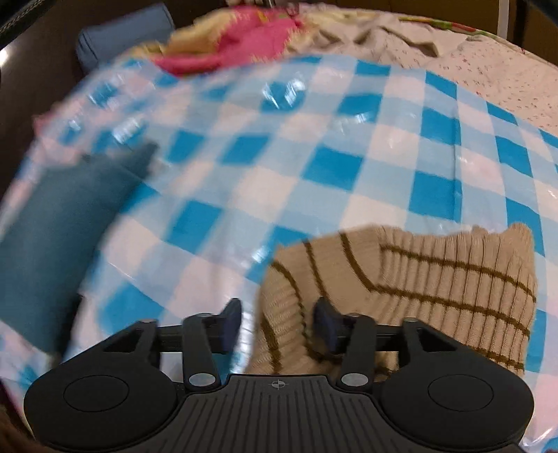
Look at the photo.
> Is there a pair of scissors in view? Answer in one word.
No
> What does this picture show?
A black two-fingered gripper is over a crumpled beige cloth with dark stripes, which lies on a blue-and-white checked sheet.
> What's the z-distance of the blue-and-white checked sheet at 335,164 from the camera (millimeters)? Number only.
258
> Do you think pixel 100,187 or pixel 444,298 is closer to the camera?
pixel 444,298
> For this image, determine the depth of pixel 196,172. Measure in millimeters. Number only.
297
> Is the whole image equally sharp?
No, the left side is noticeably blurry.
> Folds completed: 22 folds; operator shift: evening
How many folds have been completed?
22 folds
> does the camera sit more than 600 millimeters from pixel 331,203
no
